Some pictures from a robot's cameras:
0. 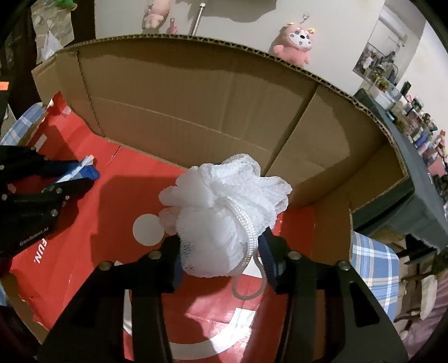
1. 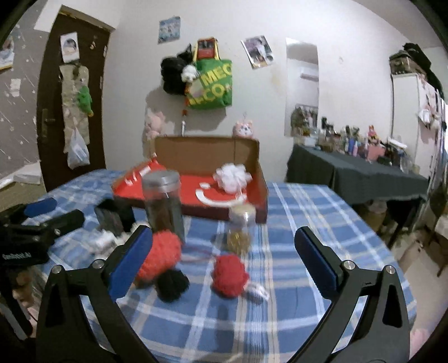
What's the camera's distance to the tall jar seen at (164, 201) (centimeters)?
22.7
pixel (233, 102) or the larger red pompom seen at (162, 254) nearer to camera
larger red pompom seen at (162, 254)
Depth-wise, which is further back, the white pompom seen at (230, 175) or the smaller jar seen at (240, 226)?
white pompom
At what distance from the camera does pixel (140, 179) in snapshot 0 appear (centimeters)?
17.5
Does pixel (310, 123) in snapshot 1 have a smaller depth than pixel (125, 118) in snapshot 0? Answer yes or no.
No.
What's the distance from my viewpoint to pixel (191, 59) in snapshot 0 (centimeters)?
9.1
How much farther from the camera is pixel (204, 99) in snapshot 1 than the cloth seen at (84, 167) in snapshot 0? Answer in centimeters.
97.5
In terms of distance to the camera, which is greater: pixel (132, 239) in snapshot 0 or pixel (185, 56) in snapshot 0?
pixel (132, 239) in snapshot 0
